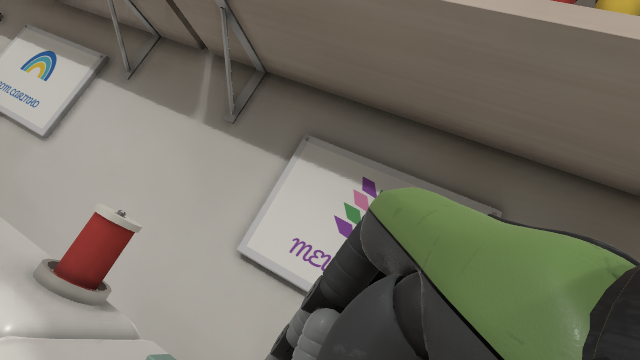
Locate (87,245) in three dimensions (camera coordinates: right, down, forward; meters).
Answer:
(-0.135, 0.038, 0.221)

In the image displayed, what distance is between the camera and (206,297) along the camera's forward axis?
513 millimetres

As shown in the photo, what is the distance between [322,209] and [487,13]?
0.964 ft

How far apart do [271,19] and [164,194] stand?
12.17 inches

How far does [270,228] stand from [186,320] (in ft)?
0.539

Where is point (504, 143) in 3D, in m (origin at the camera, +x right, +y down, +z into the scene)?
(0.230, -0.045, 0.476)

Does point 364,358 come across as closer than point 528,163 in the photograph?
Yes

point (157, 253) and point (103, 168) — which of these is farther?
point (103, 168)

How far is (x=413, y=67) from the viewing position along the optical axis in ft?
1.422

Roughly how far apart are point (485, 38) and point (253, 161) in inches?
14.06

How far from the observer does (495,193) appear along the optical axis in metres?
0.474

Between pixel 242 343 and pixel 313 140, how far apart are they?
286 millimetres

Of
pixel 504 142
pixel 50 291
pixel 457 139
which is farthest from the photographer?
pixel 457 139

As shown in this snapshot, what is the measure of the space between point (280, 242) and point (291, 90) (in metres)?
0.251

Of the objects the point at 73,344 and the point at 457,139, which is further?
the point at 457,139

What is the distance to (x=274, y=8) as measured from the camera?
0.469 meters

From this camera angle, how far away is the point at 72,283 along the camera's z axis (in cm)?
21.2

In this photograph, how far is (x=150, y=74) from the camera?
2.324 feet

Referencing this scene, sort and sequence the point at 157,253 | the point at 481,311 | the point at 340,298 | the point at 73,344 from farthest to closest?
the point at 157,253 > the point at 73,344 > the point at 340,298 > the point at 481,311

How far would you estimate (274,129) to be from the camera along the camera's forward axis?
0.593 m

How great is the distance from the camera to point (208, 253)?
1.765ft

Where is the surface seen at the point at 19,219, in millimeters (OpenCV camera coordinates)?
(-510, 67, 649)

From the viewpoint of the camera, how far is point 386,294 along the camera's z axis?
0.088 meters
